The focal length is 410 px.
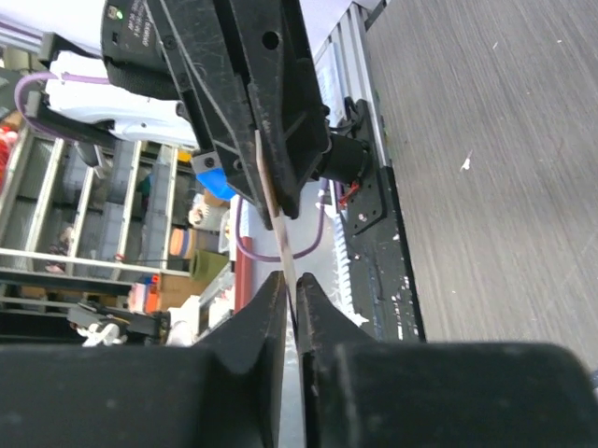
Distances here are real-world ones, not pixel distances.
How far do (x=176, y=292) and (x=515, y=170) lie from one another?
3.657 meters

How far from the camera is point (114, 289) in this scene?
12.906ft

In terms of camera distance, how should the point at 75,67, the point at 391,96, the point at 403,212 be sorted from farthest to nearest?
1. the point at 391,96
2. the point at 403,212
3. the point at 75,67

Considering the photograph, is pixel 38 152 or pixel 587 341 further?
pixel 38 152

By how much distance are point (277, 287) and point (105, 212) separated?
4.276 metres

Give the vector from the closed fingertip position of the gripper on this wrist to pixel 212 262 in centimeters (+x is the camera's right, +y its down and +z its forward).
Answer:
(-74.3, 31.4, 333.6)

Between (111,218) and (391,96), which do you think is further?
(111,218)

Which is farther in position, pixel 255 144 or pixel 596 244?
pixel 596 244

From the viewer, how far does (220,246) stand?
12.009ft

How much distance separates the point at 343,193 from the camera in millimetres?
594

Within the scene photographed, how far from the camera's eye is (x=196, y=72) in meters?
0.175

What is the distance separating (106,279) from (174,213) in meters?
0.897

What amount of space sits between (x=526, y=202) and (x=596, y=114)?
8.2cm

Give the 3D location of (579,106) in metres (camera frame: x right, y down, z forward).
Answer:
(0.222, -0.093, 0.318)

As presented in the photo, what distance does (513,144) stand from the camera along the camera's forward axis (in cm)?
36.6

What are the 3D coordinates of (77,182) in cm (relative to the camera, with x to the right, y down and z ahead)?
(-215.1, -40.3, 389.3)

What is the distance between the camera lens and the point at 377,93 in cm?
58.1

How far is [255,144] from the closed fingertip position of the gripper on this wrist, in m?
0.056

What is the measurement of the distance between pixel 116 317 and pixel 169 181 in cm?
335.6

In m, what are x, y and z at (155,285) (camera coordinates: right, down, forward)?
(-1.332, 0.568, 3.736)

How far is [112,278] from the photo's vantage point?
12.404 ft

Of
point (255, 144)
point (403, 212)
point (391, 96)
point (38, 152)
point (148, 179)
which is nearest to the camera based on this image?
point (255, 144)

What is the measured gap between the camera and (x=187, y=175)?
4331 mm

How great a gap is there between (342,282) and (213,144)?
0.392 meters

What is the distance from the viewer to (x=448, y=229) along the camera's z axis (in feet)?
1.364

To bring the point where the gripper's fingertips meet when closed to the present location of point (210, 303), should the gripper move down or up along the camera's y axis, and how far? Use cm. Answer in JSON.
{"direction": "down", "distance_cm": 18.8}

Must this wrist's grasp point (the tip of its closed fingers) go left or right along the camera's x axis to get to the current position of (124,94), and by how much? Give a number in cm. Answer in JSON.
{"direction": "left", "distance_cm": 17.0}
